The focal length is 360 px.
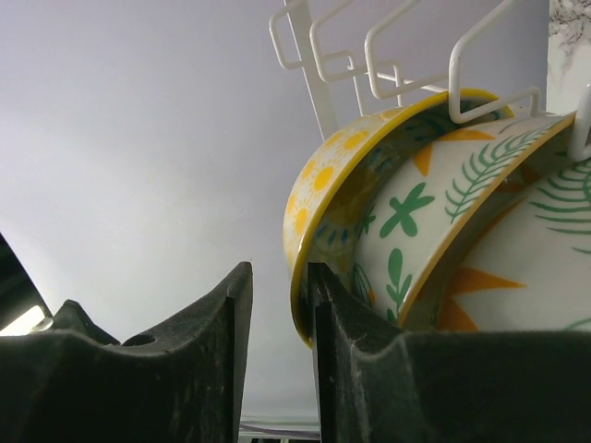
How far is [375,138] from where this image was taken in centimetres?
11.8

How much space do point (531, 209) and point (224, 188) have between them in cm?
48.7

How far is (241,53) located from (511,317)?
45.3cm

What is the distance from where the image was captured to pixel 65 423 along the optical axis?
0.108ft

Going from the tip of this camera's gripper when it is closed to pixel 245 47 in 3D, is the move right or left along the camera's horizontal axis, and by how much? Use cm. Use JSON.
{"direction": "left", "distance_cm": 5.7}

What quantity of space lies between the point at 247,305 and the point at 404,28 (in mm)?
389

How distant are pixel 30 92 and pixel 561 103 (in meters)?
0.684

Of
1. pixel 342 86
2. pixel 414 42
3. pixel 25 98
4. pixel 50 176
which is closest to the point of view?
pixel 414 42

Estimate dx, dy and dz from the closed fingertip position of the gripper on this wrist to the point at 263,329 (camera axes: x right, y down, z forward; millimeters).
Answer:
(-54, 174, 509)

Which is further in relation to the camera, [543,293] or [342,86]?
[342,86]

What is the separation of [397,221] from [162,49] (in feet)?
1.542

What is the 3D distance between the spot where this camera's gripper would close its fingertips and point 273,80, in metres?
0.365

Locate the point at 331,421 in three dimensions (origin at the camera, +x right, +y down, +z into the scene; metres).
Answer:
(0.007, 0.043, 0.078)

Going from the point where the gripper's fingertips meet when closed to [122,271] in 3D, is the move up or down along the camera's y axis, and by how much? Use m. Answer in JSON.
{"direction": "down", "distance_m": 0.072}

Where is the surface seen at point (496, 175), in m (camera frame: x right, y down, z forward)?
(0.047, -0.011, 0.084)

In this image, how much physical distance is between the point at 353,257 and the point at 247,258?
472 mm

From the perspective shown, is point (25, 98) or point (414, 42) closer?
point (414, 42)

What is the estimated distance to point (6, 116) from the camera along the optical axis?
56.7 centimetres

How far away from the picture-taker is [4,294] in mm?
2144

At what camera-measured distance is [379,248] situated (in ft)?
0.367

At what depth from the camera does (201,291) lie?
2.133 feet

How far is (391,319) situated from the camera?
0.317 feet

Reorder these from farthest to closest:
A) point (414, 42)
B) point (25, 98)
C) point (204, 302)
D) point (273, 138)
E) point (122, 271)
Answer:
1. point (122, 271)
2. point (25, 98)
3. point (273, 138)
4. point (414, 42)
5. point (204, 302)

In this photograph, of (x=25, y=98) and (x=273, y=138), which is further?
(x=25, y=98)

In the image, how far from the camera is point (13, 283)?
220.1 cm

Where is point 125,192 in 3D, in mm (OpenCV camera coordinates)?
(-278, -50, 585)

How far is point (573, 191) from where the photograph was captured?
0.272 feet
